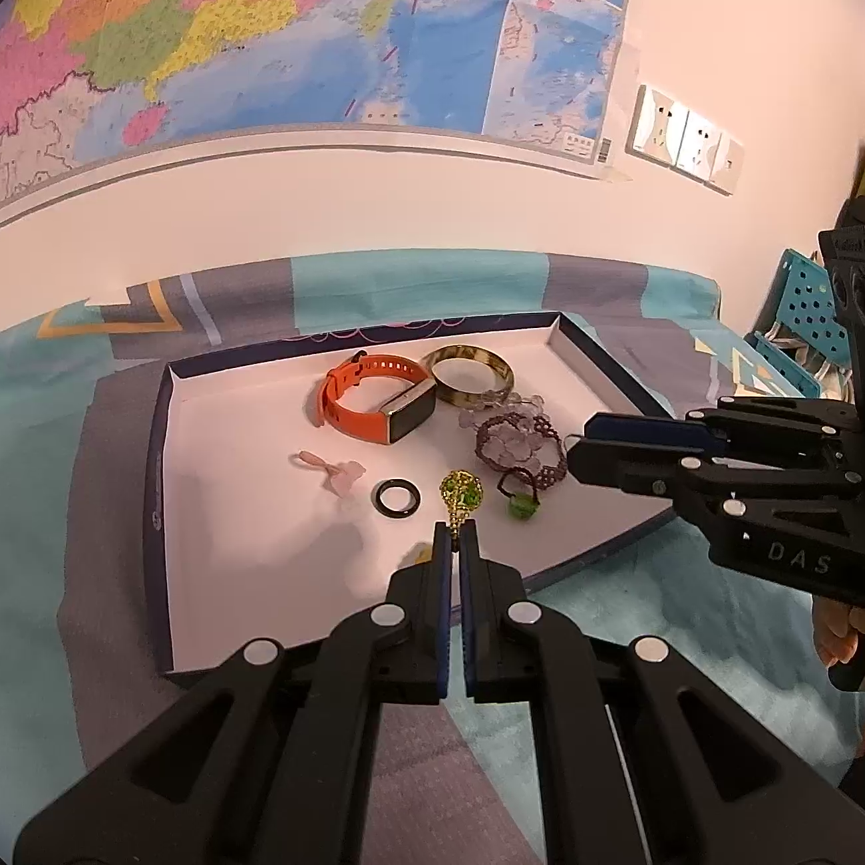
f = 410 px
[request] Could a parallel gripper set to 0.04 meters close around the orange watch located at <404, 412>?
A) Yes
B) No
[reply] B
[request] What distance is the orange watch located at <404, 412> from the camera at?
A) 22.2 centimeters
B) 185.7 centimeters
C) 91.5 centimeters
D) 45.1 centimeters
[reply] A
